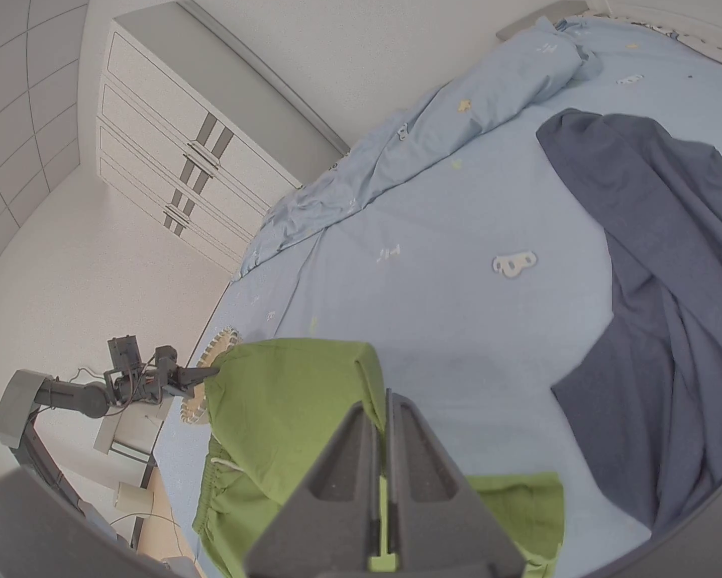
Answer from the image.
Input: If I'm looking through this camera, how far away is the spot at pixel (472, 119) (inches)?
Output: 17.0 inches.
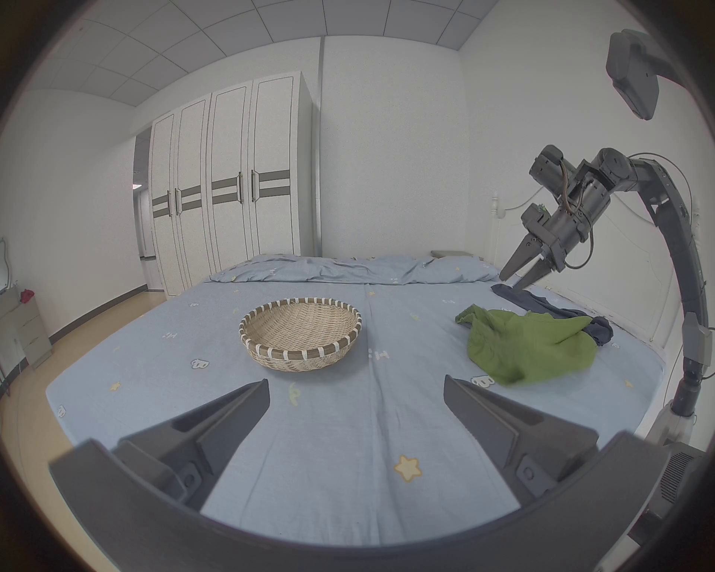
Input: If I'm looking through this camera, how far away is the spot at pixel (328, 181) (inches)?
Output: 67.0 inches.
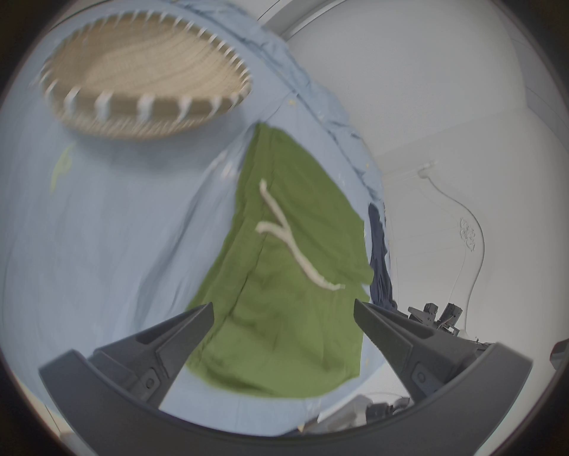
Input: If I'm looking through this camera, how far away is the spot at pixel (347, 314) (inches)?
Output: 12.8 inches.
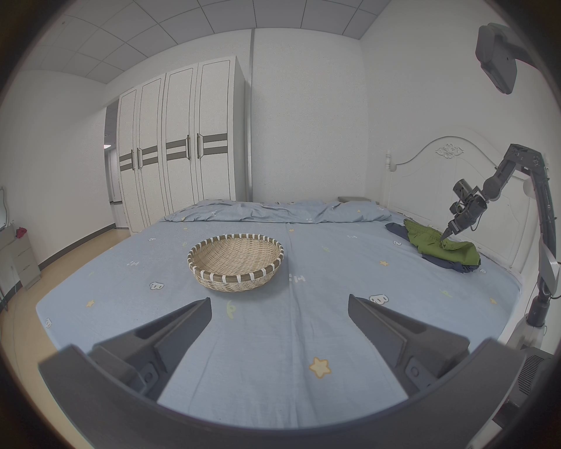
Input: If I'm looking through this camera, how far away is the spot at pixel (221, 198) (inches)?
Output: 55.5 inches.
